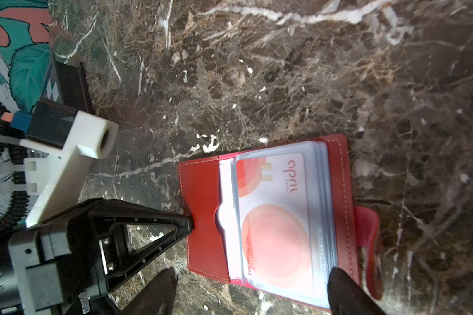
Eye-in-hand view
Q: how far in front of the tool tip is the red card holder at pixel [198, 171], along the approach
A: 0.102 m.
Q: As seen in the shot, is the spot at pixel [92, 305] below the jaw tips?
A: Yes.
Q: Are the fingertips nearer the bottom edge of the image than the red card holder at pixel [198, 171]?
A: Yes.
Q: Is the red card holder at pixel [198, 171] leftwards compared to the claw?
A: Yes.
